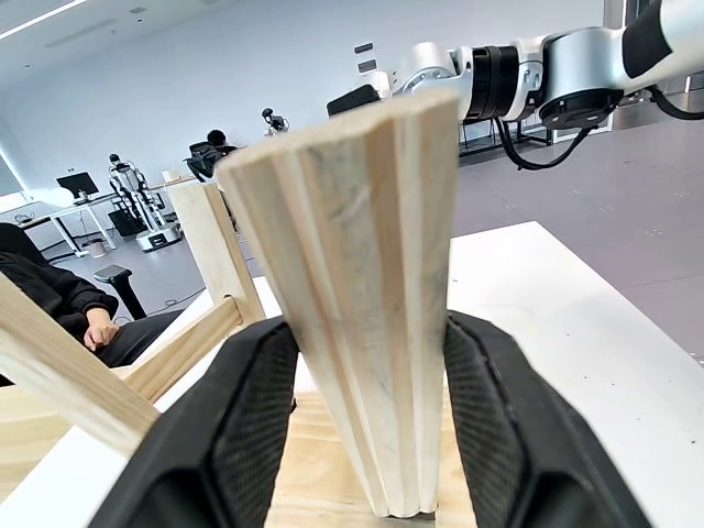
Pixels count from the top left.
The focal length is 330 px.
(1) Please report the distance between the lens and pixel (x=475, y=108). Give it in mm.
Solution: ~319 mm
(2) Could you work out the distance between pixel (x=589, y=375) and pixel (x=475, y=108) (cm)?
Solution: ~26.9 cm
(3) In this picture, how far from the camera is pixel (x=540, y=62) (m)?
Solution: ~0.296 m
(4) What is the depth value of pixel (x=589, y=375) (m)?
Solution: ~0.302 m
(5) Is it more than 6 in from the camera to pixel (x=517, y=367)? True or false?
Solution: False
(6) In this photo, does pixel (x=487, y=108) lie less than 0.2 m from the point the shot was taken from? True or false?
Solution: False
